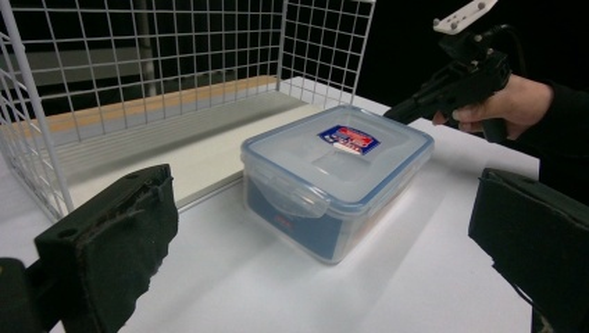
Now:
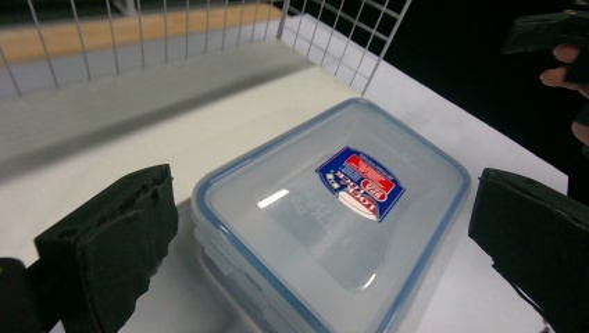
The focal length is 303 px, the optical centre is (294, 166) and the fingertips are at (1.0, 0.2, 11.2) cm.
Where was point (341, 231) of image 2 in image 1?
[337, 158]
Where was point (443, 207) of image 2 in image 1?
[411, 151]
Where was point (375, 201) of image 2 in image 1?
[359, 147]
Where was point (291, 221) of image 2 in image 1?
[304, 155]
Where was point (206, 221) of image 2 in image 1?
[252, 156]
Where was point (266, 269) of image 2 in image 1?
[291, 172]
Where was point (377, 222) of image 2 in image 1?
[361, 155]
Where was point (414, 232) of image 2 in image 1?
[389, 160]
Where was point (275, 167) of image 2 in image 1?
[290, 134]
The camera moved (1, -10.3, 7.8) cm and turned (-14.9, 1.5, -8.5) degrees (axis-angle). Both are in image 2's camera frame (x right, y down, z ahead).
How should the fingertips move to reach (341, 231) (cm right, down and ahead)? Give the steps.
In image 1: (337, 158)
Lens distortion: small
With the camera's turn undone = (337, 158) rotated by (14.9, -1.5, 8.5) degrees = (337, 83)
Parallax in y = 83 - 231 = -148 px
Pixels from centre = 83 - 166 = -83 px
Depth = (focal length * move down - pixels from centre * move ahead) / parallax = (303 * (-10.3) - (-83) * 7.8) / (-148) = (-3120.9 - (-647.4)) / (-148) = -2473.5 / (-148) = 16.7 cm
Right of the camera = (x - centre x) * depth / focal length = (341 - 294) * 16.7 / 303 = 2.6 cm
Down from the camera = (y - centre y) * depth / focal length = (231 - 166) * 16.7 / 303 = 3.6 cm
Offset = (right, down, depth) - fingertips = (2.6, 3.6, 16.7) - (1.0, 0.2, 11.2) = (1.6, 3.4, 5.5) cm
Between the fingers? no
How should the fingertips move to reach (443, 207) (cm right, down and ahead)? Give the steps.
In image 1: (411, 151)
Lens distortion: small
With the camera's turn undone = (411, 151) rotated by (14.9, -1.5, 8.5) degrees = (413, 88)
Parallax in y = 88 - 207 = -119 px
Pixels from centre = 88 - 166 = -78 px
Depth = (focal length * move down - pixels from centre * move ahead) / parallax = (303 * (-10.3) - (-78) * 7.8) / (-119) = (-3120.9 - (-608.4)) / (-119) = -2512.5 / (-119) = 21.1 cm
Right of the camera = (x - centre x) * depth / focal length = (443 - 294) * 21.1 / 303 = 10.4 cm
Down from the camera = (y - centre y) * depth / focal length = (207 - 166) * 21.1 / 303 = 2.9 cm
Offset = (right, down, depth) - fingertips = (10.4, 2.9, 21.1) - (1.0, 0.2, 11.2) = (9.4, 2.7, 9.9) cm
Between the fingers? no
